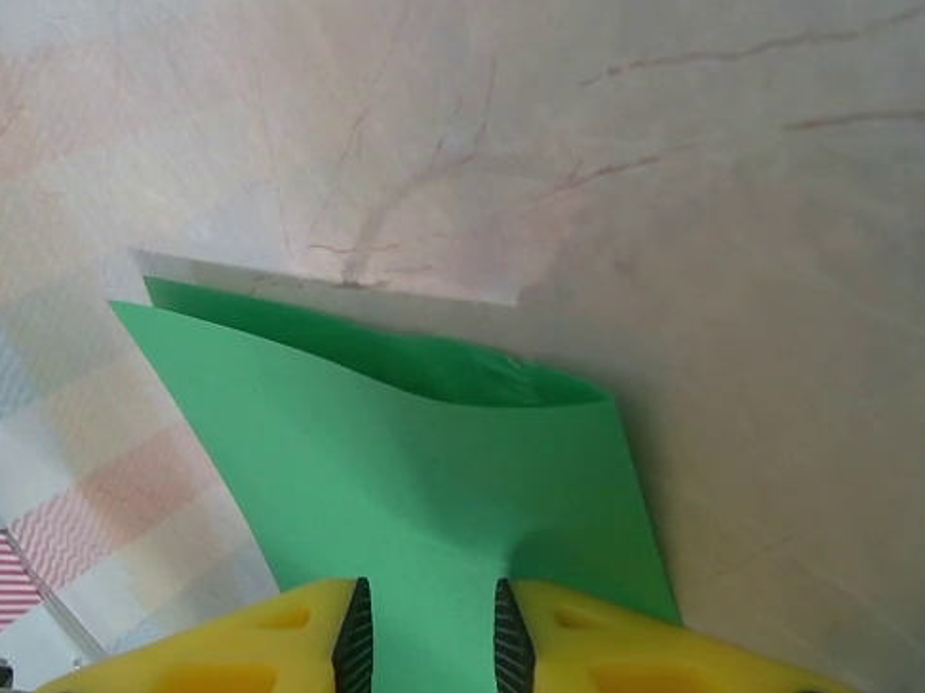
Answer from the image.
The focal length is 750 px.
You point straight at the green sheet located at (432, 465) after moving 0 mm left and 19 mm up.
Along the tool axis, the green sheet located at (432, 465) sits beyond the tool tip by 6 mm.
